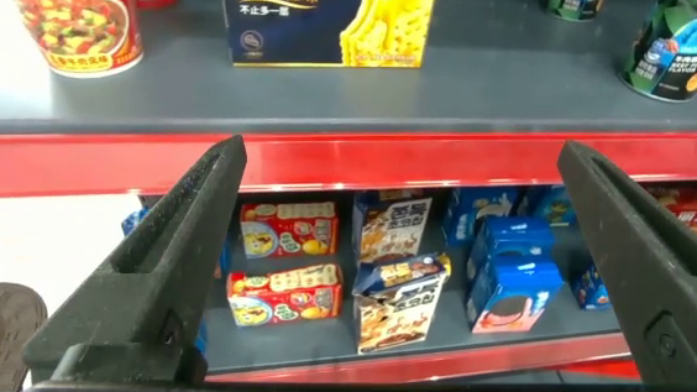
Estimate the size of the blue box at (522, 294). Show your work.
True span ≈ 11.8 cm
Opposite edges: (470, 294), (555, 294)
Apparent span = 555 − 470 = 85 px
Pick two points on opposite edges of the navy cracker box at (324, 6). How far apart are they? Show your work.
True span ≈ 15.4 cm
Opposite edges: (224, 6), (431, 6)
Apparent span = 431 − 224 = 207 px
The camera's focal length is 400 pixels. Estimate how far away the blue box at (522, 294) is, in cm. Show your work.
Distance = focal length × true span / apparent span = 400 × 11.8 / 85 = 55.5 cm
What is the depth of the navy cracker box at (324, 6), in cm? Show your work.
Distance = focal length × true span / apparent span = 400 × 15.4 / 207 = 29.8 cm
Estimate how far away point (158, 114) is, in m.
0.262
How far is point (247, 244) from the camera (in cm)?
64.1
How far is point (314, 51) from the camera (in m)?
0.320
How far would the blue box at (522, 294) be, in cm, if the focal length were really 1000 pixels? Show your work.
Distance = focal length × true span / apparent span = 1000 × 11.8 / 85 = 138.8 cm
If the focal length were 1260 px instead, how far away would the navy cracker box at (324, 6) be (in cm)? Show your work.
Distance = focal length × true span / apparent span = 1260 × 15.4 / 207 = 93.7 cm
